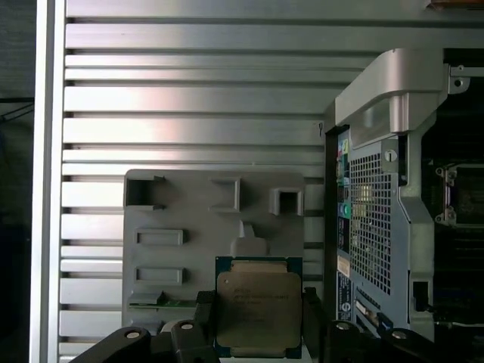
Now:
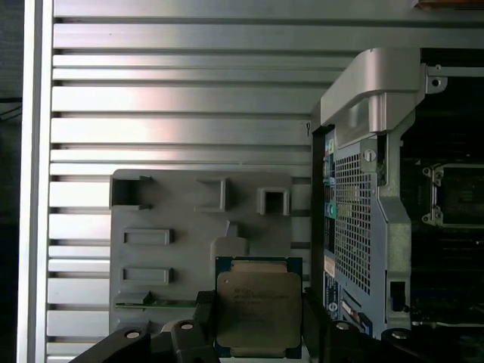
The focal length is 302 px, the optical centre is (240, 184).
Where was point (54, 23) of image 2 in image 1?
[66, 23]
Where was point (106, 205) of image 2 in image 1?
[119, 205]
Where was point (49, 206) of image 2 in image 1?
[61, 206]
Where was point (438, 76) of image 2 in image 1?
[460, 77]
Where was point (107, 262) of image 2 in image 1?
[120, 262]
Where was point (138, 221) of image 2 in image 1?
[150, 222]
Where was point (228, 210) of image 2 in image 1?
[241, 210]
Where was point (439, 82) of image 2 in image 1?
[461, 83]
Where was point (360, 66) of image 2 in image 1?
[381, 66]
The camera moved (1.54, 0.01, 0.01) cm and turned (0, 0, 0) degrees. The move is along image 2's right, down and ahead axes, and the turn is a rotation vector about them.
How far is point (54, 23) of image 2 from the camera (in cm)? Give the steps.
Match in image 1: (66, 23)
Lens distortion: small
With the camera's turn undone = (66, 23) rotated by (0, 0, 0) degrees = (66, 23)
Disparity in x = 66 − 54 = 12 px
Pixels from centre = 66 − 240 = -174 px
Depth = (focal length × move right − pixels from centre × move ahead) ÷ disparity = (302 × 1.54 − (-174) × 0.01) ÷ 12 = (465.08 − (-1.74)) ÷ 12 = 466.82 ÷ 12 = 38.9 cm
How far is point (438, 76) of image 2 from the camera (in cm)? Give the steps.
Match in image 1: (460, 77)
Lens distortion: small
With the camera's turn undone = (460, 77) rotated by (0, 0, 0) degrees = (460, 77)
Disparity in x = 460 − 438 = 22 px
Pixels from centre = 460 − 240 = 220 px
Depth = (focal length × move right − pixels from centre × move ahead) ÷ disparity = (302 × 1.54 − 220 × 0.01) ÷ 22 = (465.08 − 2.2) ÷ 22 = 462.88 ÷ 22 = 21.0 cm
